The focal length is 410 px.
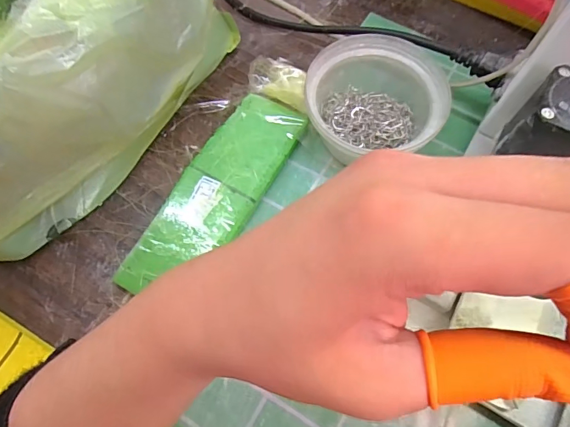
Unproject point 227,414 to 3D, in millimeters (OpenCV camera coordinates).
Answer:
(-36, 126, 257)

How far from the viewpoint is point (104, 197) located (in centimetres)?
31.1

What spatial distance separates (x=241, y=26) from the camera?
37.5 centimetres

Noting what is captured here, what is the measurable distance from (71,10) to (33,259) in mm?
170

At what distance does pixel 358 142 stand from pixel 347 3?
0.162m

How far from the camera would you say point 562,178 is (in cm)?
10.5

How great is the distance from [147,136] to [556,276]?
11.15 inches

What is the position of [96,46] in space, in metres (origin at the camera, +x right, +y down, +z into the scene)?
(-0.111, -0.099, 0.244)

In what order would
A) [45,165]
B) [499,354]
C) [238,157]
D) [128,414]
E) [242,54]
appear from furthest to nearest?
[242,54] → [238,157] → [45,165] → [128,414] → [499,354]

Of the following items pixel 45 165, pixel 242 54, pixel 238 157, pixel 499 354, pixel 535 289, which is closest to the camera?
pixel 535 289

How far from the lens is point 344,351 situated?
4.56 inches

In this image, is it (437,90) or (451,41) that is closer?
(437,90)

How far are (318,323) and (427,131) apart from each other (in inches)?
8.23

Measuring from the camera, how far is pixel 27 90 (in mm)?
227

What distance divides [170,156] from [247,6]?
0.532ft

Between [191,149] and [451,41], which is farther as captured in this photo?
[451,41]

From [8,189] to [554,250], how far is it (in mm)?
285

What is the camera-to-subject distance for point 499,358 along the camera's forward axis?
0.114 metres

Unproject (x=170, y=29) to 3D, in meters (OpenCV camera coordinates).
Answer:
(-0.077, -0.123, 0.276)

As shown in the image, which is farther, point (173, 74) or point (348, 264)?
point (173, 74)

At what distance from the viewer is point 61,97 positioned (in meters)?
0.241

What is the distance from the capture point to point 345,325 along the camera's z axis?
11.2cm

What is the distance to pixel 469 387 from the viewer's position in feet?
0.375
